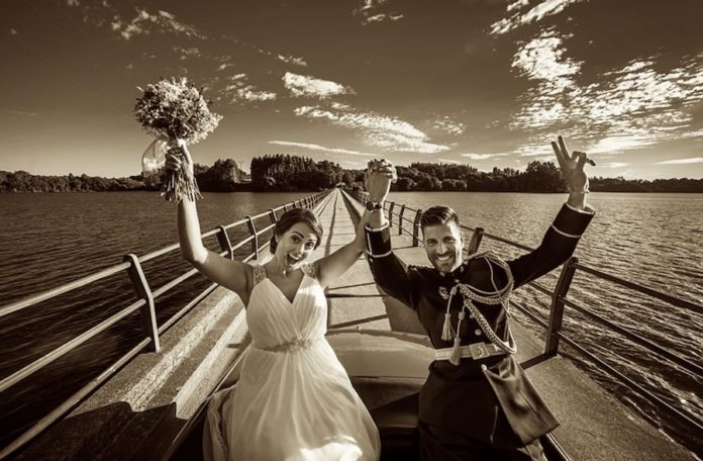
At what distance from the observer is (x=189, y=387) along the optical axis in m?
3.36

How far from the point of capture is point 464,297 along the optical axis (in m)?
1.79

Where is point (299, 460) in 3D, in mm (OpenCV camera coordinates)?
(-234, 1034, 1480)

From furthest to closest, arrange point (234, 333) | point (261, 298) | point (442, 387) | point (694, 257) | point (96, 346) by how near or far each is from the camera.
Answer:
point (694, 257) > point (96, 346) > point (234, 333) > point (261, 298) > point (442, 387)

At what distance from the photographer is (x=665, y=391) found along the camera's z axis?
701cm

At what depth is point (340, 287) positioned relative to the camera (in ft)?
21.3

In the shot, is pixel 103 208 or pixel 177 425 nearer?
pixel 177 425

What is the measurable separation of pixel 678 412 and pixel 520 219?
168 feet

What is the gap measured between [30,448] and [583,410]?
4.35m

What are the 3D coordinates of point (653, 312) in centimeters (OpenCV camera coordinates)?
(1040, 284, 1135)

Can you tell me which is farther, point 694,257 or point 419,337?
point 694,257

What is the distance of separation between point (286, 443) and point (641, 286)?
9.62 ft

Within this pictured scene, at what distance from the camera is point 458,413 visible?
5.13ft

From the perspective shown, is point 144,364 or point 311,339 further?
point 144,364

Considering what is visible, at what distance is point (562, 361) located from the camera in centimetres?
370

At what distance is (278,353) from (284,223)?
32.9 inches

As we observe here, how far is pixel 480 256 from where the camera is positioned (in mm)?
1928

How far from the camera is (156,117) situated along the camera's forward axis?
212 cm

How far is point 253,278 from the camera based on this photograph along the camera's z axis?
2.24 metres

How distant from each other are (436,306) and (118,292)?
17672mm

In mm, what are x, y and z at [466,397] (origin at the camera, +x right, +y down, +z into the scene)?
(561, 817, 1609)

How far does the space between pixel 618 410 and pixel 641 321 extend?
10.8 m

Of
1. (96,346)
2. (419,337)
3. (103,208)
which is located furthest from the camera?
(103,208)
